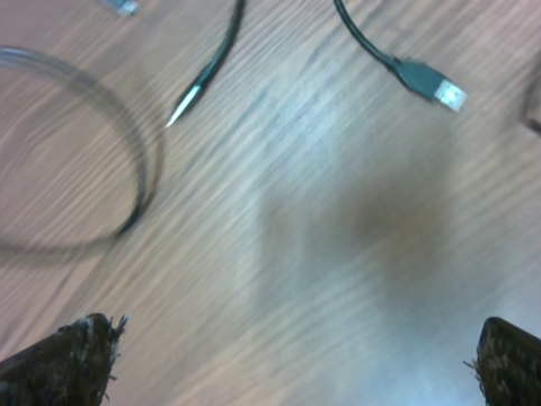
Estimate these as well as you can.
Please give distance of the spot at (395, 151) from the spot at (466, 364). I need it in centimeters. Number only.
14.5

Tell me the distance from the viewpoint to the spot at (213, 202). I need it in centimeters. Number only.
24.8

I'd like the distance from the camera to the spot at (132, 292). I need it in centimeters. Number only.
26.8

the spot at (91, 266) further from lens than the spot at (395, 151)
Yes

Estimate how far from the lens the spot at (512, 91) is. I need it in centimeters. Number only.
20.3

